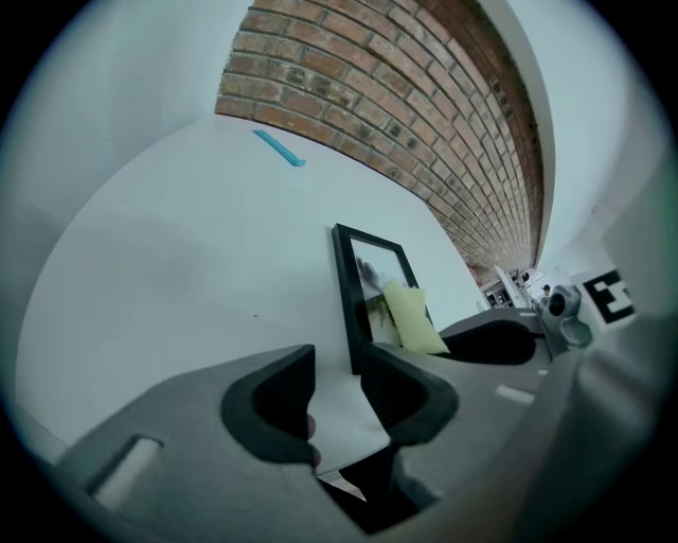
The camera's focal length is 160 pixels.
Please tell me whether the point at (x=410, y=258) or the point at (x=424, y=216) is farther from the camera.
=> the point at (x=424, y=216)
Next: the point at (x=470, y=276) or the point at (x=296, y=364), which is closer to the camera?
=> the point at (x=296, y=364)
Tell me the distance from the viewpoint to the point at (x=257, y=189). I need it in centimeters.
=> ~17.2 centimeters
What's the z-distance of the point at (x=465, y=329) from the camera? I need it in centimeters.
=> ~11.4 centimeters
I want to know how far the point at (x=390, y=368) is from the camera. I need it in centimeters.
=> ~7.6 centimeters
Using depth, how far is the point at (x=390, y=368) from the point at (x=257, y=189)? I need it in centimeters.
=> ~21.8 centimeters
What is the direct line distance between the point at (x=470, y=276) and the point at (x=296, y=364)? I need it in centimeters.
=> ~54.7 centimeters
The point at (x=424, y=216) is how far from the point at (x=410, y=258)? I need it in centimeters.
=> ~30.4 centimeters
